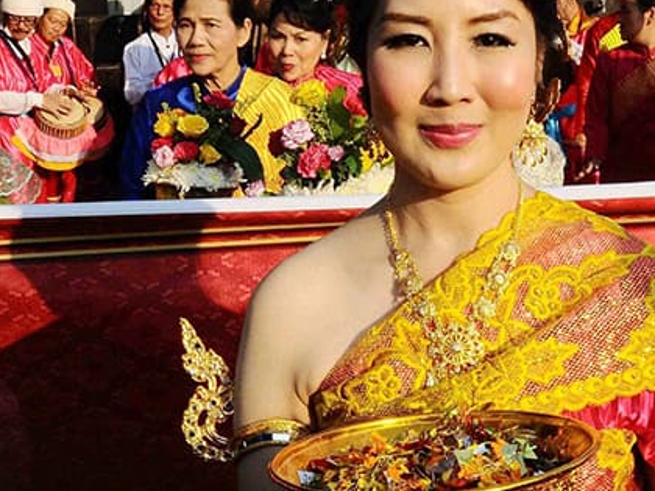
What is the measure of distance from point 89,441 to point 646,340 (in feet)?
5.58

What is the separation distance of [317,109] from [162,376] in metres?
1.56

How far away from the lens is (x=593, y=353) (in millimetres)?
2081

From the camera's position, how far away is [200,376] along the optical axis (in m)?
2.45

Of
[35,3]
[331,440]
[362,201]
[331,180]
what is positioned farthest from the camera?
[35,3]

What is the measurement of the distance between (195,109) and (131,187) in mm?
538

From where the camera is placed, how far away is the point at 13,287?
345cm

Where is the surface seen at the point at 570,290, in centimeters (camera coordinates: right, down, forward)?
(33, 6, 213)

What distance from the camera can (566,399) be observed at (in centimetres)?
206

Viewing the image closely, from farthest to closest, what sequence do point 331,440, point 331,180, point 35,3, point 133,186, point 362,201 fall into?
1. point 35,3
2. point 133,186
3. point 331,180
4. point 362,201
5. point 331,440

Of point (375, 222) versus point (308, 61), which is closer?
point (375, 222)

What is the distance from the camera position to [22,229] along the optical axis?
344 cm

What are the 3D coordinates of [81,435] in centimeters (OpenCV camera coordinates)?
(-53, 41, 347)

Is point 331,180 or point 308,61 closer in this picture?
point 331,180

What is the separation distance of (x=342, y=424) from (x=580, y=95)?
5.58 meters

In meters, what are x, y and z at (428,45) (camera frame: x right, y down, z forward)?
(0.13, -0.26, 2.05)

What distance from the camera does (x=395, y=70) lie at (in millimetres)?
2049

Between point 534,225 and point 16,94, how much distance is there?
6.62 m

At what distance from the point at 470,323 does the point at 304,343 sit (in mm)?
231

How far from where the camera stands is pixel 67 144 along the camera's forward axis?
8.15m

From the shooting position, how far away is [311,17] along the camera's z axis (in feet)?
19.8

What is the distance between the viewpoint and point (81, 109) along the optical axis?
840cm
